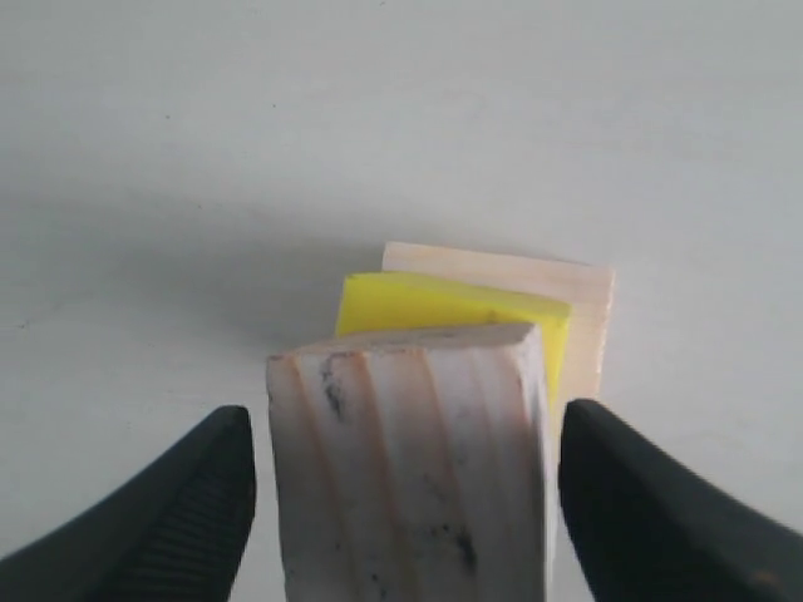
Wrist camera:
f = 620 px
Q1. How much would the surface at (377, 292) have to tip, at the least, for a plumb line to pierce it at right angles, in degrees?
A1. 20

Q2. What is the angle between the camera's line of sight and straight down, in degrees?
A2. 16

